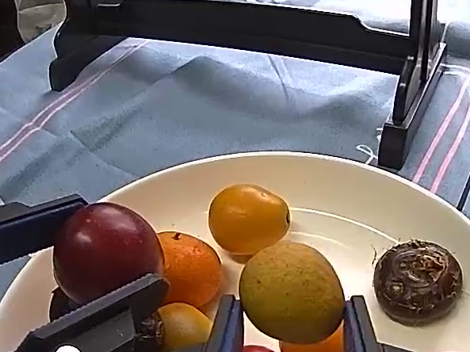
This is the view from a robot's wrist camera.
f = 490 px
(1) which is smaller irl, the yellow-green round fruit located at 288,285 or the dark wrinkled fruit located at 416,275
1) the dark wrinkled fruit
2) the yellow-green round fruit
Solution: 2)
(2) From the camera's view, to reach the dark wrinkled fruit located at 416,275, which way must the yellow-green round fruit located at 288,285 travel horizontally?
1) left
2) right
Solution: 2)
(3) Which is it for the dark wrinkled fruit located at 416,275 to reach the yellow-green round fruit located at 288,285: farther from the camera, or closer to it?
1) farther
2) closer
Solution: 2)
